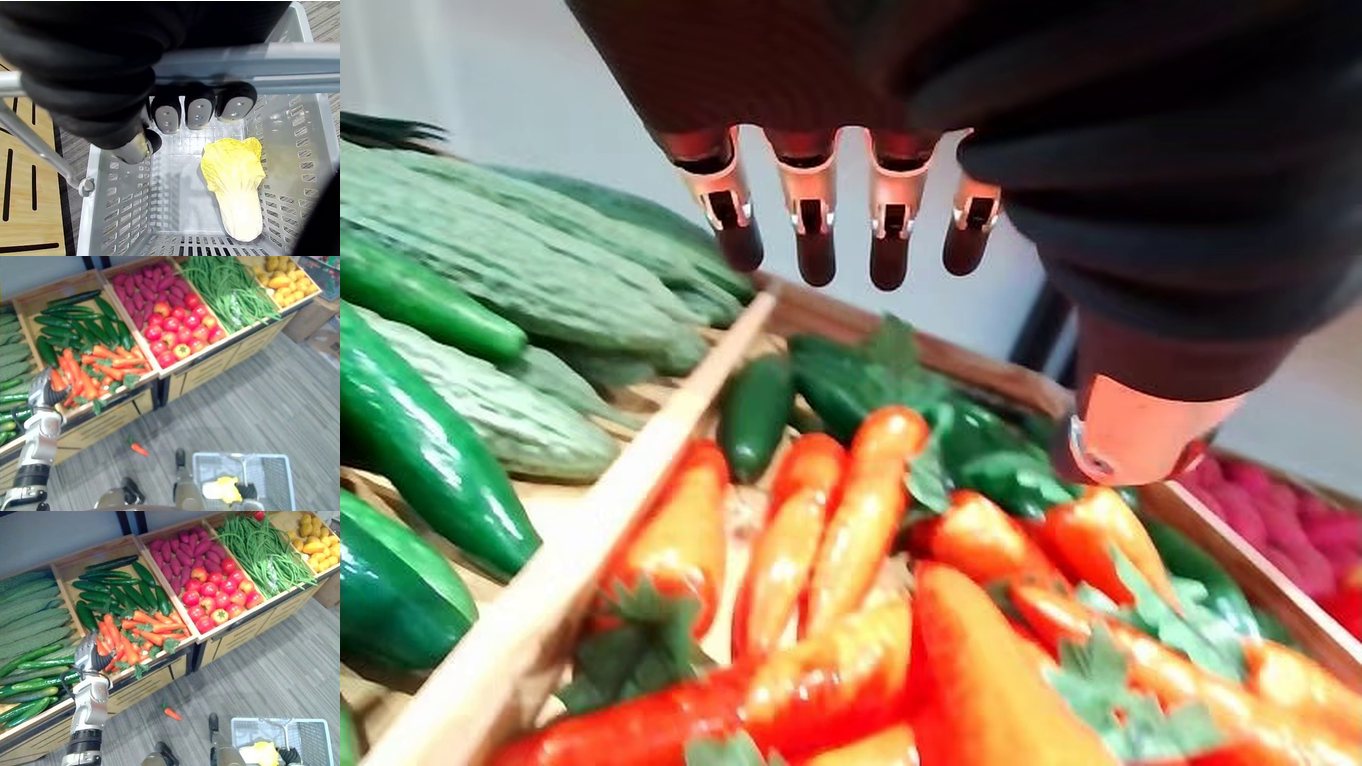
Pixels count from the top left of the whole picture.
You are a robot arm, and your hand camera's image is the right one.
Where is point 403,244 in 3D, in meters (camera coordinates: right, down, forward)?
(-0.196, -0.065, 0.204)

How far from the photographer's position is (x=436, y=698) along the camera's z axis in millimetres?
88

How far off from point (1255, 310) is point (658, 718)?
0.12 meters

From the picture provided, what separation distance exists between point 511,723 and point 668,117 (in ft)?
0.40

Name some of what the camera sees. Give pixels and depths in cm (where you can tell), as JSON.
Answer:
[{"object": "wooden divider", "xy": [581, 559], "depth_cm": 12.6}, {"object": "carrots", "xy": [851, 529]}]

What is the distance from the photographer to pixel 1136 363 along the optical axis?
3.18 inches

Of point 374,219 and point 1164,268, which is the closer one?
point 1164,268

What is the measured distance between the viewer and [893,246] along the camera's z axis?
0.16 meters

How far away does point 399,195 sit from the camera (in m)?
0.21

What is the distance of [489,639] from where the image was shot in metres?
0.10

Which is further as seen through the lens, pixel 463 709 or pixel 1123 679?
pixel 1123 679

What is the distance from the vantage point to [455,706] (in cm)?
8.9

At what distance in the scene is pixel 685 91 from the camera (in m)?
0.07

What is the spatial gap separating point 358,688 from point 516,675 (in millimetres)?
41

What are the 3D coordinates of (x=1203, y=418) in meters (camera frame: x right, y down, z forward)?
(0.061, 0.004, 0.087)

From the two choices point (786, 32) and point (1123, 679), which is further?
point (1123, 679)

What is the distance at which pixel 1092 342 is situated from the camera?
0.09 m

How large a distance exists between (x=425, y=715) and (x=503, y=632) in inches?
0.75
